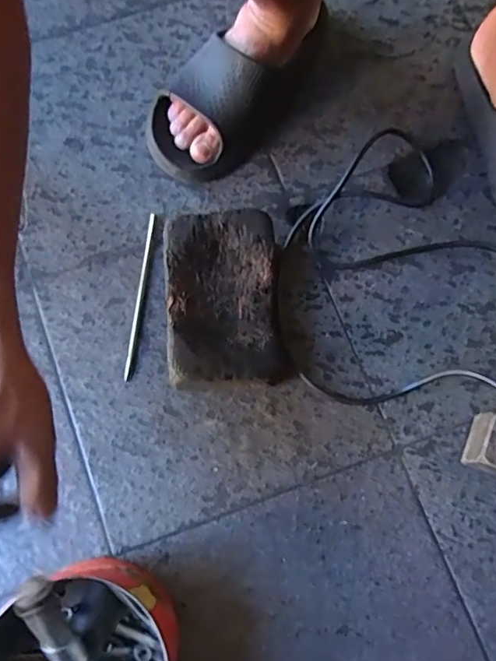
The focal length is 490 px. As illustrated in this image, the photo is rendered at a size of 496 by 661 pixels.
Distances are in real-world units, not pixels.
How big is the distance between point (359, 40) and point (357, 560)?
60.4 centimetres

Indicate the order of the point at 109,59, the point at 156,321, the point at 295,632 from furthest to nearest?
the point at 109,59 > the point at 156,321 > the point at 295,632

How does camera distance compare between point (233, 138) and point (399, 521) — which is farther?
point (233, 138)

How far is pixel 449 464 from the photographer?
1.598ft

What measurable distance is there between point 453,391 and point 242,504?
245mm

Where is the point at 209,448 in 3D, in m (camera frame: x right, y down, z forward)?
(-0.038, 0.118, 0.482)

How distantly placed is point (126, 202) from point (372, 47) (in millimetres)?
361

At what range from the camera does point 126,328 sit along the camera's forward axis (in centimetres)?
51.5

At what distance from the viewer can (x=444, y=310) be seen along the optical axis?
0.538 metres

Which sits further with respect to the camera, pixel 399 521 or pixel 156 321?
pixel 156 321

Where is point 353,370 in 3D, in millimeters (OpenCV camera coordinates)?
(110, 43, 513)

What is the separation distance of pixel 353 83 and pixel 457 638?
24.11 inches

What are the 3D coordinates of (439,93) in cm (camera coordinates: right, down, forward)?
(22.4, -27.6, 61.7)

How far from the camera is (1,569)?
43.8 centimetres

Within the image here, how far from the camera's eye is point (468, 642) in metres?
0.439

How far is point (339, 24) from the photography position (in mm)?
649

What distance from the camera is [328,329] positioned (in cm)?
52.7

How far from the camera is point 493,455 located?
455mm

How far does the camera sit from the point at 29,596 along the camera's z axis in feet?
1.090

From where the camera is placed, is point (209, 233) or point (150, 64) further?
point (150, 64)

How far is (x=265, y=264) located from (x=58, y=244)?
0.230m

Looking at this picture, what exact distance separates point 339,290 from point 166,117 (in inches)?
10.73

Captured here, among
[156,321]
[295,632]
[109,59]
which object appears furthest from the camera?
[109,59]
